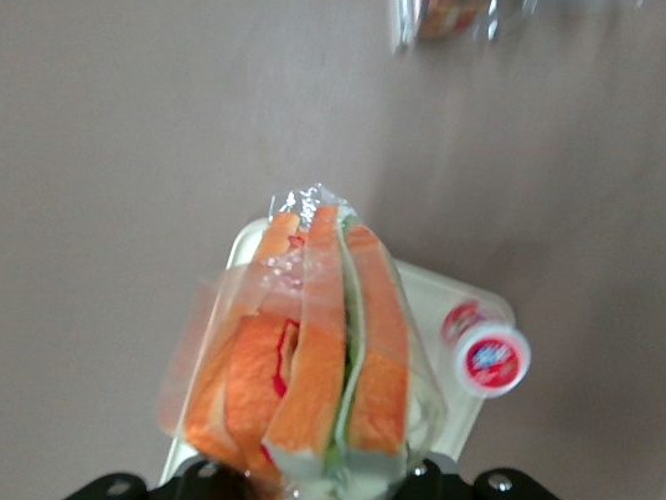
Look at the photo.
> Find the tray. Give the pixel, then the depth in centimetres. Answer 'N/A' if you can't see it.
column 433, row 299, 44 cm
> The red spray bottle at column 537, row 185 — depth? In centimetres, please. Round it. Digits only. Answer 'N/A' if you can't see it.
N/A
> Kindly provide the distance between the red-lidded cup at column 491, row 360 and the spot at pixel column 112, row 355. In centimetres, please. Round it. Digits only. Answer 'N/A' if you can't see it.
35
